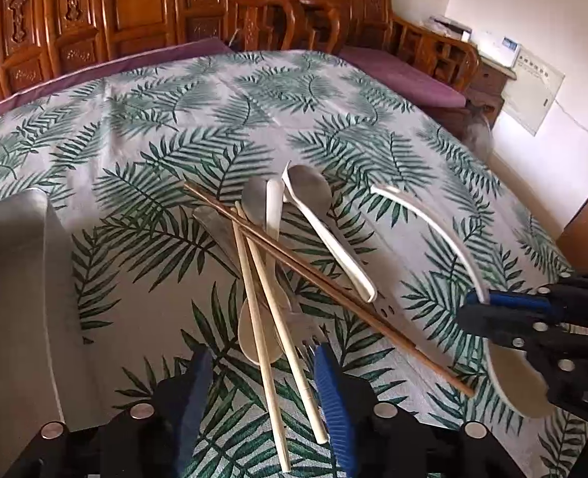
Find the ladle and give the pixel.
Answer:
[436, 224]

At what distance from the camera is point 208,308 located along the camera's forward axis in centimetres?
19.1

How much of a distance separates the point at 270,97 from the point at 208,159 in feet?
0.598

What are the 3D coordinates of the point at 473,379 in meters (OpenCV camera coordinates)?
(0.136, 0.098, 0.185)

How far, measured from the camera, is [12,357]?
5.28 inches

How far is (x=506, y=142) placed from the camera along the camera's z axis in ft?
4.689

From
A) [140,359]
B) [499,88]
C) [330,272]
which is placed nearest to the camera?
[140,359]

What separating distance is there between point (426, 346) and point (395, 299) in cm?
4.2

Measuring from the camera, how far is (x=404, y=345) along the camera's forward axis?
192 millimetres

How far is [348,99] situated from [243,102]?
173 mm

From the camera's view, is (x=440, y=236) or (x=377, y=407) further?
(x=440, y=236)

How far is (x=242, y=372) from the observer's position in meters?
0.168

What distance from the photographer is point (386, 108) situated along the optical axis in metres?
0.466

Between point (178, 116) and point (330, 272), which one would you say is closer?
point (330, 272)

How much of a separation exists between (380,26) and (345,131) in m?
1.327

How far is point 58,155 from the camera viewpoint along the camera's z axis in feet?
0.911

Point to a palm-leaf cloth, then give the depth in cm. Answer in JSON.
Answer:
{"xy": [174, 102], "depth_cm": 37.8}

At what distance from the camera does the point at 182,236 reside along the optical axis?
0.227 m

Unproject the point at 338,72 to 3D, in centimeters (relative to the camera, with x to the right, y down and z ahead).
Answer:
(9.4, -33.6, 55.8)
